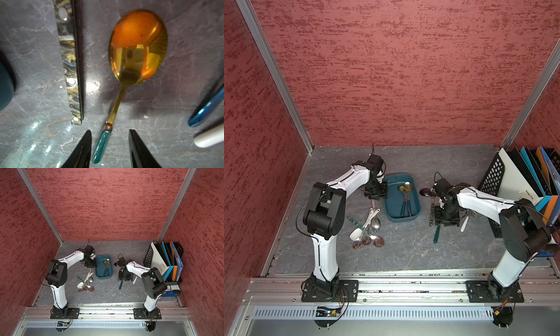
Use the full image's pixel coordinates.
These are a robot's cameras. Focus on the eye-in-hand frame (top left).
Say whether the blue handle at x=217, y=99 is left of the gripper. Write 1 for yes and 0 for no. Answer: 0
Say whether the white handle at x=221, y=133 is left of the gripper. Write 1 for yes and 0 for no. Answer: 0
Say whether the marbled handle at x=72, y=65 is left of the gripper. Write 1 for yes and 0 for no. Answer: 1
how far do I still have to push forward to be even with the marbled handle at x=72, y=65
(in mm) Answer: 10 millimetres more.
